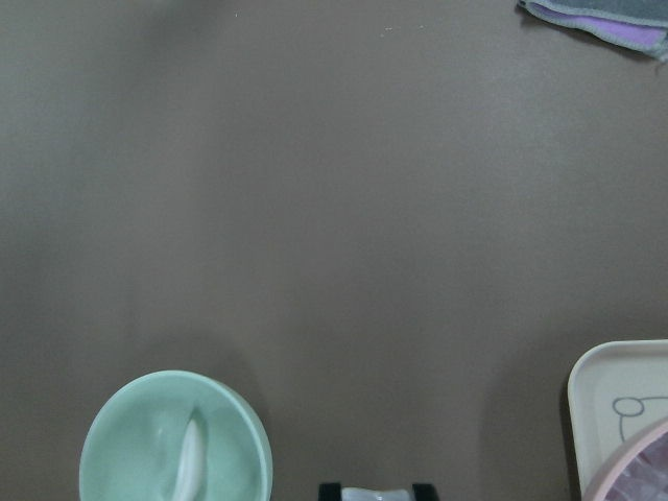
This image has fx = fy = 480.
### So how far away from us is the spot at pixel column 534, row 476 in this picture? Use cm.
The camera sees the spot at pixel column 534, row 476 at a depth of 31.5 cm.

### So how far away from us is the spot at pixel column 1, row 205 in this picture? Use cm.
The camera sees the spot at pixel column 1, row 205 at a depth of 45.4 cm.

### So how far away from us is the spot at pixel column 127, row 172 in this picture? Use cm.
The camera sees the spot at pixel column 127, row 172 at a depth of 43.3 cm.

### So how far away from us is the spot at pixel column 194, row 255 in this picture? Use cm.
The camera sees the spot at pixel column 194, row 255 at a depth of 40.1 cm.

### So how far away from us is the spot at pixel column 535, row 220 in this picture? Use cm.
The camera sees the spot at pixel column 535, row 220 at a depth of 35.3 cm.

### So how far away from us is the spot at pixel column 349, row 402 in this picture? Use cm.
The camera sees the spot at pixel column 349, row 402 at a depth of 35.0 cm.

